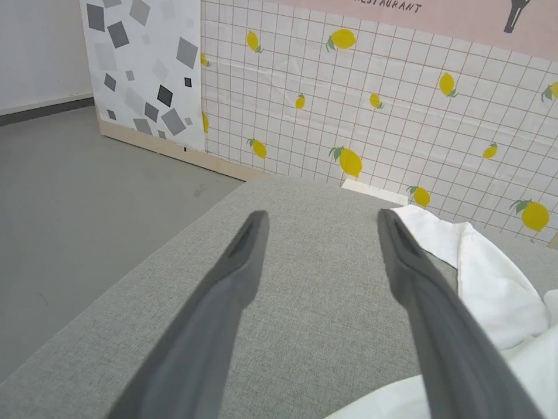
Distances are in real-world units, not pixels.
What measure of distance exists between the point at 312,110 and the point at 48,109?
140.5cm

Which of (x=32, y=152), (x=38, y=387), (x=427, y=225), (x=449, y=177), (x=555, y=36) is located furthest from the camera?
(x=32, y=152)

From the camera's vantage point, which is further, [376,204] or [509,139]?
[509,139]

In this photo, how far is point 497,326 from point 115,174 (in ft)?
4.049

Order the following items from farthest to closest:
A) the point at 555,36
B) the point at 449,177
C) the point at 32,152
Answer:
the point at 32,152 > the point at 449,177 > the point at 555,36

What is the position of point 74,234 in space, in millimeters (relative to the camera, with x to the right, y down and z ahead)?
(-572, 68, 866)

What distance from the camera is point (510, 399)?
51mm

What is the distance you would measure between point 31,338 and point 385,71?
3.382ft

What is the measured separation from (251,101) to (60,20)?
113.5 cm

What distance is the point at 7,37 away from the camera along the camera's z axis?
125.4 cm

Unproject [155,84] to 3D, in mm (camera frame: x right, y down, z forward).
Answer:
(-460, -470, 1110)

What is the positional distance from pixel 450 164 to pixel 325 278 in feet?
2.403

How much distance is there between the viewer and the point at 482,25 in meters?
0.633

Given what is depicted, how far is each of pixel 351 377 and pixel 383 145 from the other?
0.789 metres

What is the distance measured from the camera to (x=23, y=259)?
2.543 ft

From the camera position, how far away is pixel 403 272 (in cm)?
9.3

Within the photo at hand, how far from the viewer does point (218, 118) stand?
1074mm

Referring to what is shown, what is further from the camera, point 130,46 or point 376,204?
point 130,46

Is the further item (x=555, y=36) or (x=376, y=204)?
(x=555, y=36)

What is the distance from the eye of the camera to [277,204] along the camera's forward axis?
0.423 metres

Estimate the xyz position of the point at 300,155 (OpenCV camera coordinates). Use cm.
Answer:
(7.4, -19.4, 101.2)

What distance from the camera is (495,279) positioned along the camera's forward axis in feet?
0.975

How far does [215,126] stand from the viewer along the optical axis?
1.097 m
